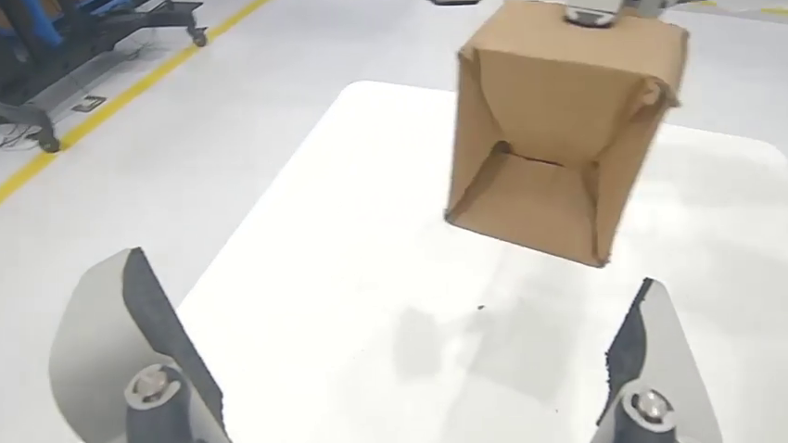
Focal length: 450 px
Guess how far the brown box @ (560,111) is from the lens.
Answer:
About 16.6cm from the camera.
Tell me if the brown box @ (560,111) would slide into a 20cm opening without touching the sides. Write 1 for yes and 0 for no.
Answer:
1
